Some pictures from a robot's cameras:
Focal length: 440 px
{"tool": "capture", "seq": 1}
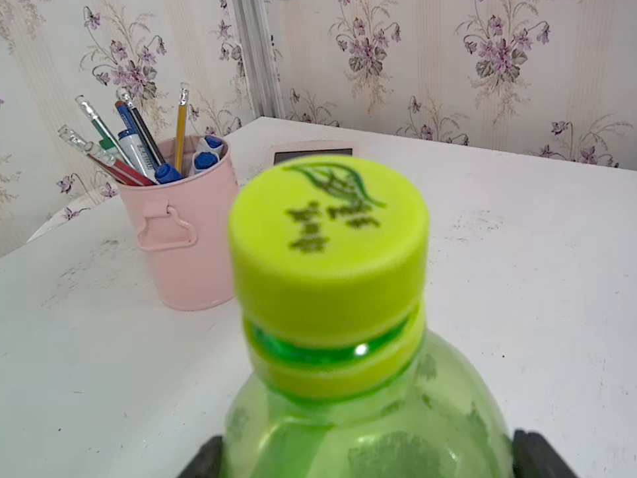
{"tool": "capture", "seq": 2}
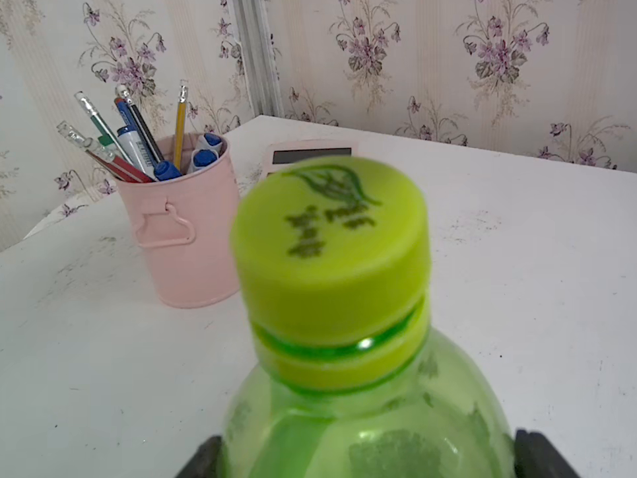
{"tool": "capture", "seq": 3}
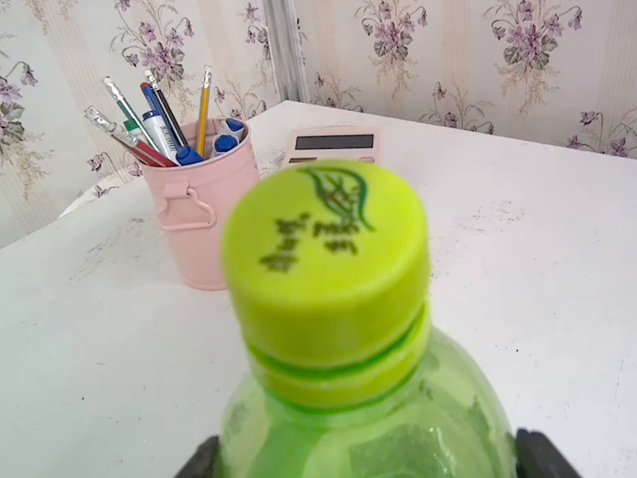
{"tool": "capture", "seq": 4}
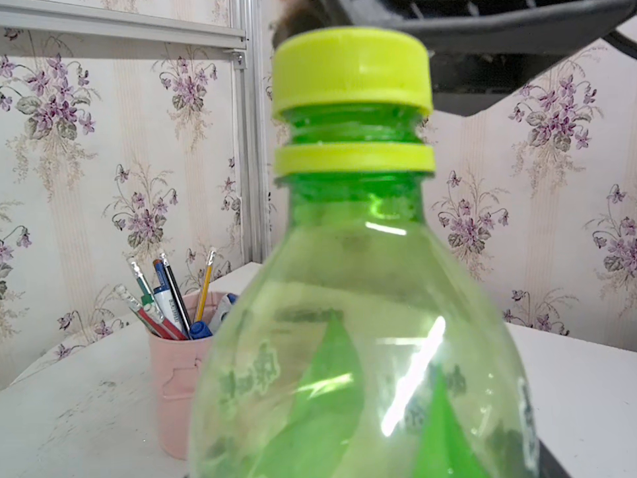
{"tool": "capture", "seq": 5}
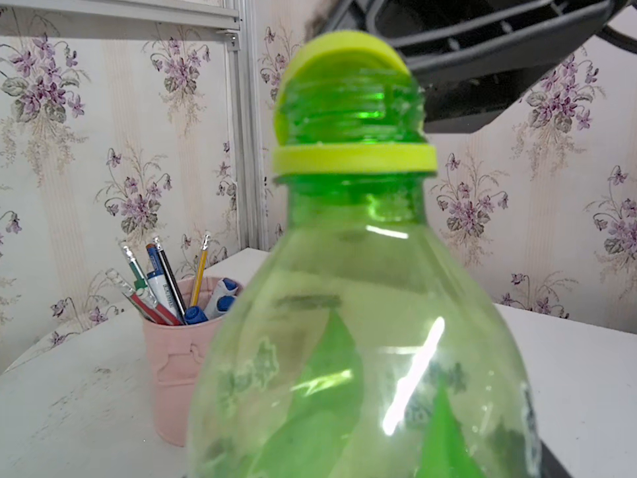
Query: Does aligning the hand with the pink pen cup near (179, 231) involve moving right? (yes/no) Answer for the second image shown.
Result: no
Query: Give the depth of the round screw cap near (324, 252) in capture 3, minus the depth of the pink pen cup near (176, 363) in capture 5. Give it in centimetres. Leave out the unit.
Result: -31.3
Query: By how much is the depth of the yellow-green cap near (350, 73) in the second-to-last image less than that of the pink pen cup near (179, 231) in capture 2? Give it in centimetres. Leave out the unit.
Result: 27.5
